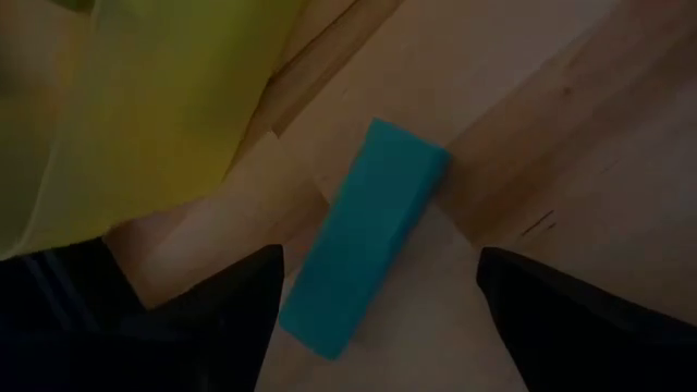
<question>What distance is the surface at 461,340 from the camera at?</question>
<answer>It's roughly 11.2cm from the lens.</answer>
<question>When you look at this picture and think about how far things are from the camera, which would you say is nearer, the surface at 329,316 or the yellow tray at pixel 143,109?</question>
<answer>Should be the yellow tray at pixel 143,109.</answer>
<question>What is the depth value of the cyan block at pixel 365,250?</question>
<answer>Roughly 10.6cm.</answer>
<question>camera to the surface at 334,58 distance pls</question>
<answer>11.8cm.</answer>
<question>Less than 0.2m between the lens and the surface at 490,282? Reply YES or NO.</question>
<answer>YES</answer>
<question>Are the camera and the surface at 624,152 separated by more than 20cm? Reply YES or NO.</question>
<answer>NO</answer>
